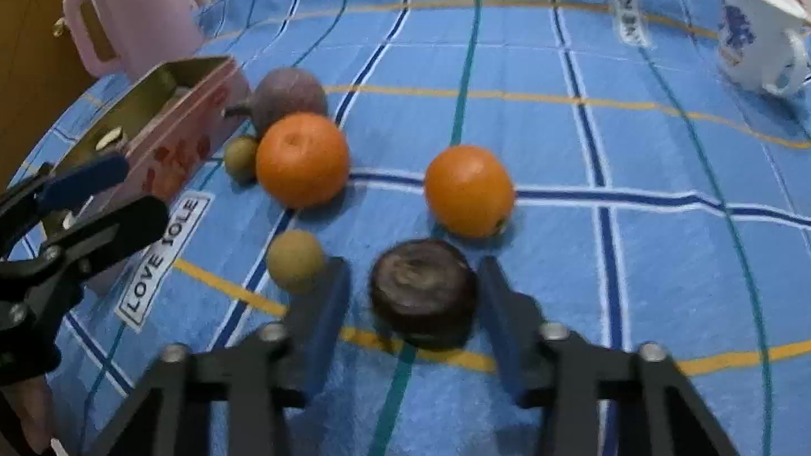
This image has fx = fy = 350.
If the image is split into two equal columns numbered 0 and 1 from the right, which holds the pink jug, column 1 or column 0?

column 1

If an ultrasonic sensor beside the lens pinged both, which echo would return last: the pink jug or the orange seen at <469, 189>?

the pink jug

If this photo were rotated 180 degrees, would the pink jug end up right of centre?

yes

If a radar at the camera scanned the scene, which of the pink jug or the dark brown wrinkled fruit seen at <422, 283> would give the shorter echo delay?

the dark brown wrinkled fruit

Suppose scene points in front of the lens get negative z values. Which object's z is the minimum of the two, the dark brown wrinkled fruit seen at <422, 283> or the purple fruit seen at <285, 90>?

the purple fruit

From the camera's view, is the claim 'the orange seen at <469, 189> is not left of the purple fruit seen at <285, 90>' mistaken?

no

